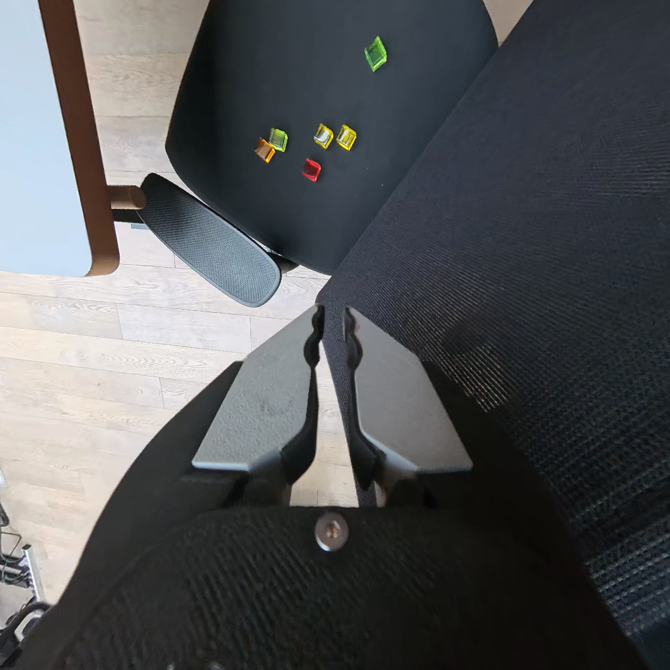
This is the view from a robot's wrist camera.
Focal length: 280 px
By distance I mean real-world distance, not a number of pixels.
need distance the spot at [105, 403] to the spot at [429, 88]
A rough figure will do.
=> 69 inches
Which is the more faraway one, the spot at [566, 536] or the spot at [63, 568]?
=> the spot at [63, 568]
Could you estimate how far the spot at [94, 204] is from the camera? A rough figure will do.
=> 11 inches
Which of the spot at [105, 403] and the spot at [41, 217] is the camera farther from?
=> the spot at [105, 403]
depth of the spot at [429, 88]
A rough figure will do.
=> 18 inches
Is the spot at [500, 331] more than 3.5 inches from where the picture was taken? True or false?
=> true
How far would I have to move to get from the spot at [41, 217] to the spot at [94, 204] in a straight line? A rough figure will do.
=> 2 inches
